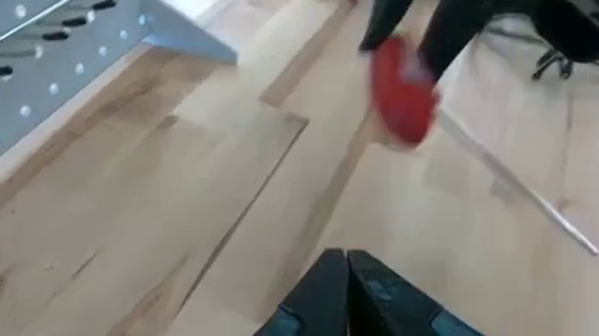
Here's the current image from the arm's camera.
camera distance: pixel 479,237 less than pixel 112,15? Yes
At what distance from the camera does pixel 221,200 appear? (Unit: millimeters) 274 mm
Pixel 52,106 from pixel 479,237, distance? (Unit: millimeters) 272 mm
